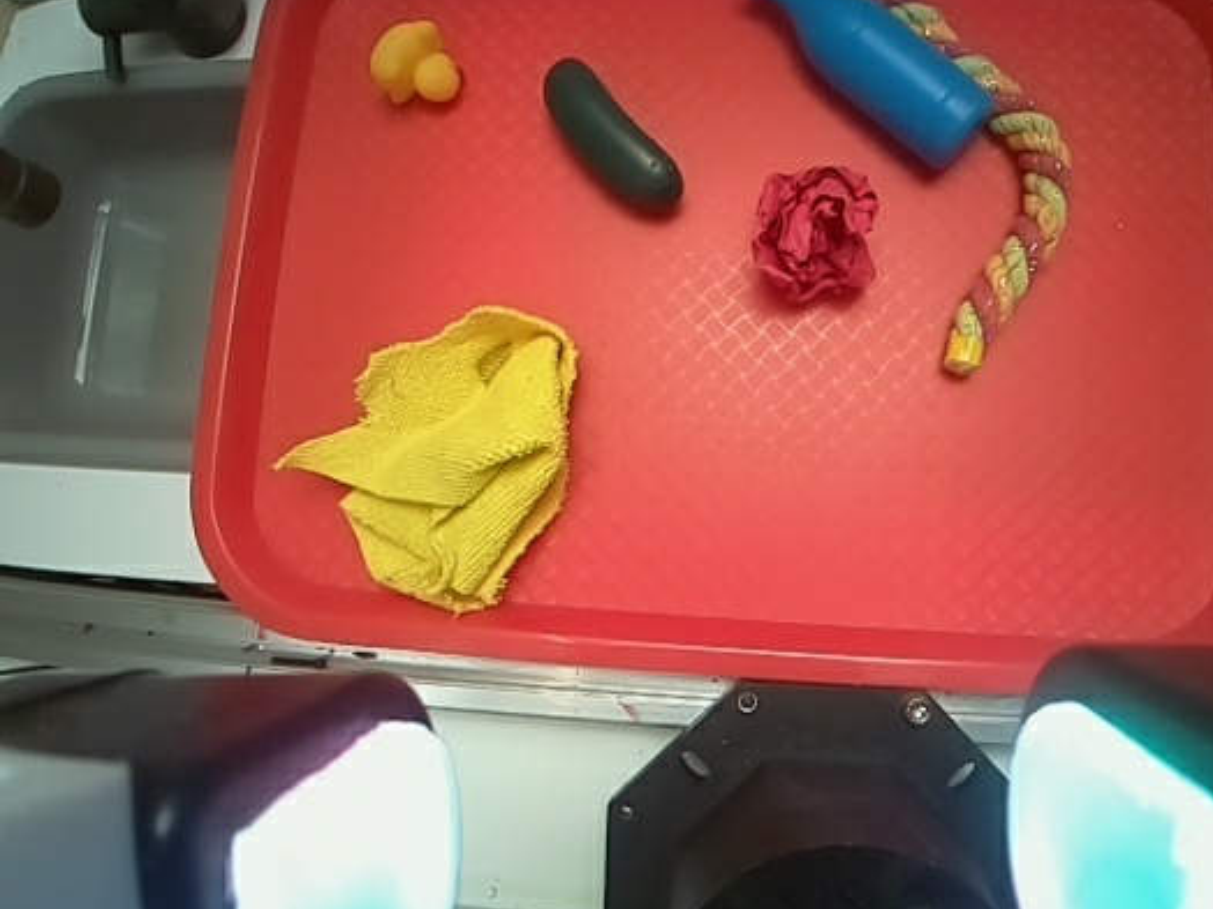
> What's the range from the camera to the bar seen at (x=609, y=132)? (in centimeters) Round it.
Roughly 29 centimeters
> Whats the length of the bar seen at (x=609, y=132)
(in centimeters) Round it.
Roughly 7 centimeters
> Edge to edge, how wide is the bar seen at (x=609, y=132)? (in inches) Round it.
Roughly 1 inch
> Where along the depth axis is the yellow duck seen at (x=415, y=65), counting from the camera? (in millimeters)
Roughly 296 millimeters
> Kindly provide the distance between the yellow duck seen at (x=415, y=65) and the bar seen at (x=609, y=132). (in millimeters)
Roughly 86 millimeters
